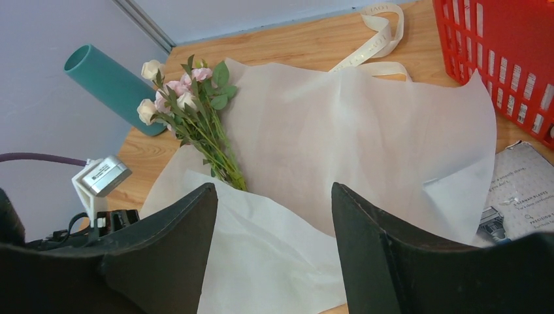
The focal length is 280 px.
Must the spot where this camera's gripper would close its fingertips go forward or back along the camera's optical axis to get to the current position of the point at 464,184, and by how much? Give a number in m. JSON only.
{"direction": "forward", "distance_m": 0.154}

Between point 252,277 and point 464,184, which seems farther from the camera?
point 252,277

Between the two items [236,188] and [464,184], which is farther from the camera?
[236,188]

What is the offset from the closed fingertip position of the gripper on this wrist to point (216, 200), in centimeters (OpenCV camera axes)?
(-2.4, 0.6, -0.1)

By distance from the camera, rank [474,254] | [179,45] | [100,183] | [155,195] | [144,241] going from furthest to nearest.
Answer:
1. [179,45]
2. [155,195]
3. [100,183]
4. [144,241]
5. [474,254]

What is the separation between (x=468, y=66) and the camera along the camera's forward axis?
33.3cm

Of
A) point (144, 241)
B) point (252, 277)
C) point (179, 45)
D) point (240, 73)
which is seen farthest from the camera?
point (179, 45)

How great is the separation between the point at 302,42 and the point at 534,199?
0.459 meters

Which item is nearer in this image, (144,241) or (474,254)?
(474,254)

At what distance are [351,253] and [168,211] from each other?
0.071 meters

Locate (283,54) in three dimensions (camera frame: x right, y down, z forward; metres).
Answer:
(0.020, -0.212, 0.590)

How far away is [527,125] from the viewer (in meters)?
0.305

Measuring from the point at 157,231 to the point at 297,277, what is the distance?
1.075 ft

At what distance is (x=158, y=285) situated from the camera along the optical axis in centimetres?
7.6

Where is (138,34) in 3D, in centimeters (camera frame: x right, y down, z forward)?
(-38.7, -34.2, 79.1)

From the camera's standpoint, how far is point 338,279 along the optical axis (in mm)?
349

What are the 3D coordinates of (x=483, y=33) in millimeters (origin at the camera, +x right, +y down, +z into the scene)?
(204, -119, 269)

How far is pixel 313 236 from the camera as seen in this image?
387mm

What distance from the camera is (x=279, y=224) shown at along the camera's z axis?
1.376 feet

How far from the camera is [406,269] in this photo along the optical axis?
64 millimetres

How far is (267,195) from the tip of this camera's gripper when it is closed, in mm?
305

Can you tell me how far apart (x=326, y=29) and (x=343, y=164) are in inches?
12.07

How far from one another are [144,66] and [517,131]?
0.608 m

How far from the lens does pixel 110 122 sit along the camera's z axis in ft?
2.439

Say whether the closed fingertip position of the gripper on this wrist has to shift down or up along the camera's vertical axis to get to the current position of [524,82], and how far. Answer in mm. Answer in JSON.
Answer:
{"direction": "up", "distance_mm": 88}

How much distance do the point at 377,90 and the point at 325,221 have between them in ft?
0.719

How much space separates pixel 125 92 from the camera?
0.562 metres
